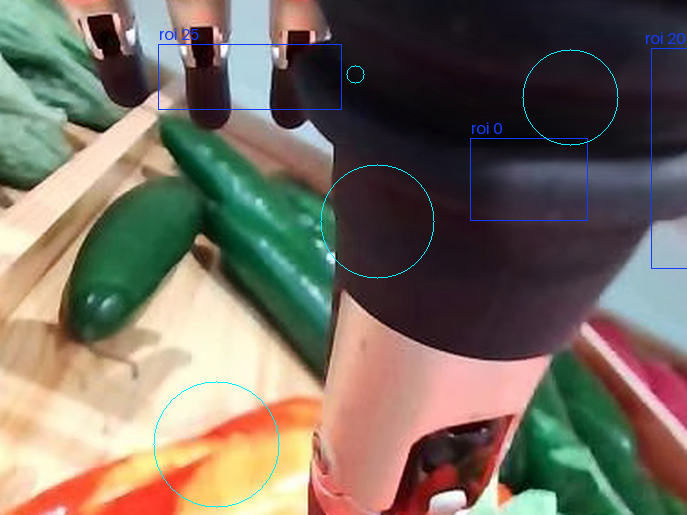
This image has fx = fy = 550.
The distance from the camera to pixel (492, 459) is 79 mm.
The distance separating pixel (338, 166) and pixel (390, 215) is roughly 9 mm.
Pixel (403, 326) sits 65 mm from the camera.
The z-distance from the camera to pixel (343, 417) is 77 mm.
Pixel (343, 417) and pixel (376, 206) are 33 mm apart.
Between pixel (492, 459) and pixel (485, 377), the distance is 17 mm.
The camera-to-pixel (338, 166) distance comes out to 62 mm.
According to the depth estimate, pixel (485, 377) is 69 mm from the camera.
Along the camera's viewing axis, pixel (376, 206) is 60 mm out.
